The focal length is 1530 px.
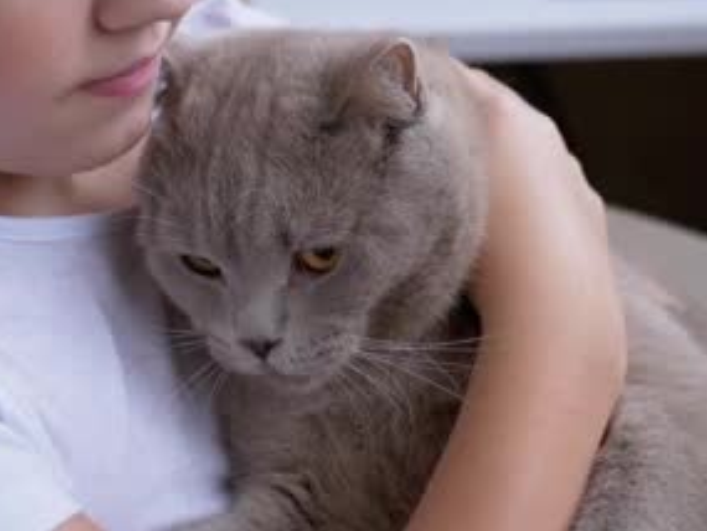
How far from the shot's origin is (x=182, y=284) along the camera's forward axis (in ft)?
2.96

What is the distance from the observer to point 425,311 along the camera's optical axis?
3.04 ft

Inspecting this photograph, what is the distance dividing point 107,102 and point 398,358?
25 centimetres

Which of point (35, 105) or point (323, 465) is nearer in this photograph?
point (35, 105)

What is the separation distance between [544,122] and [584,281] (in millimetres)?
159

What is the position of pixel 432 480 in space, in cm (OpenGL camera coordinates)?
(5, -12, -88)

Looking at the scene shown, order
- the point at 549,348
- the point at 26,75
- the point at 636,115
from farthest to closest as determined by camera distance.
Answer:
1. the point at 636,115
2. the point at 549,348
3. the point at 26,75

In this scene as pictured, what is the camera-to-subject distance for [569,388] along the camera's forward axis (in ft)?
2.91

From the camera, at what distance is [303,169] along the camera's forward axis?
2.85 ft

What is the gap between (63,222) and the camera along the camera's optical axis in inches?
35.4

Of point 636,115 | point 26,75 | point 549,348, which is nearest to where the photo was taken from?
point 26,75

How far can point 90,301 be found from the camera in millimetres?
897

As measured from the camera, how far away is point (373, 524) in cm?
93

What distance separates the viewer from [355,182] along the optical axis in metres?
0.87

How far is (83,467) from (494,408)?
24cm

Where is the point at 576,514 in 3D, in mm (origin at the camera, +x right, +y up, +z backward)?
(130, -145, -888)

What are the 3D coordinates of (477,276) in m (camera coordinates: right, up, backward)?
(0.08, -0.01, -0.94)

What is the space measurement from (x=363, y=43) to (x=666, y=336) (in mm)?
274

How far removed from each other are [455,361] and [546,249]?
9cm

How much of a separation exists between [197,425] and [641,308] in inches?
11.9

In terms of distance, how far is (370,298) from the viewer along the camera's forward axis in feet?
2.94

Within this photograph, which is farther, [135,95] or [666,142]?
[666,142]
